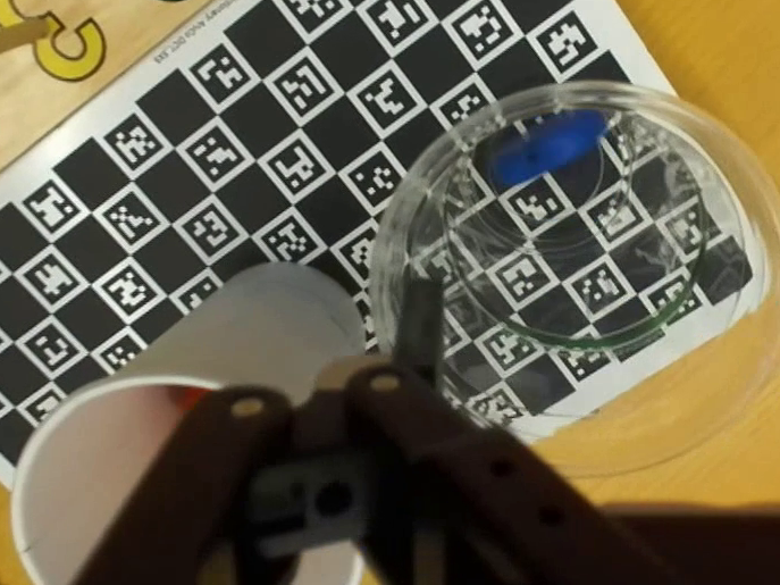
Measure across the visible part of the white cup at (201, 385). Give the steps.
Physical span: about 12.2 cm
Opposite edges: (15, 539), (330, 280)
Apparent span = sqrt((330 - 15)^2 + (539 - 280)^2) = 408 px
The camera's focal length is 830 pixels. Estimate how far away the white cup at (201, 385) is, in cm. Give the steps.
Distance from the camera = focal length * physical span / apparent span = 830 * 12.2 / 408 = 24.8 cm
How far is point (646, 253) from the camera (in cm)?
29.7
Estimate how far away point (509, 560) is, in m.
0.081
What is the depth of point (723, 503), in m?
0.363
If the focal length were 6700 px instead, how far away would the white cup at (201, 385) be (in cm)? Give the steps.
Distance from the camera = focal length * physical span / apparent span = 6700 * 12.2 / 408 = 200.3 cm
